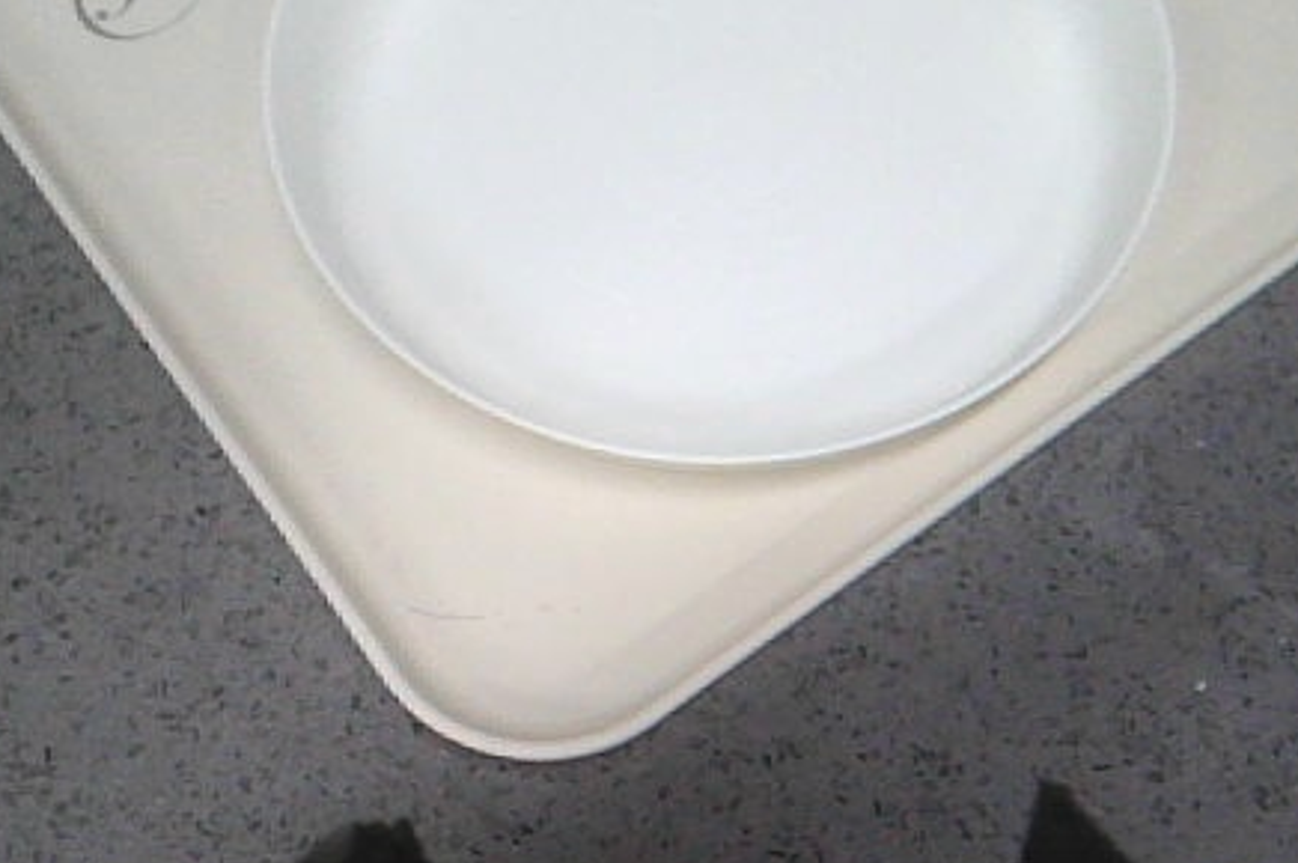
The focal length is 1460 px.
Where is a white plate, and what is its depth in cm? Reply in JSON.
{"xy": [686, 203], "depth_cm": 30.8}
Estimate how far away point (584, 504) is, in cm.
28.5
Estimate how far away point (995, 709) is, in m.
0.271
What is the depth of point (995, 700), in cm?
27.1
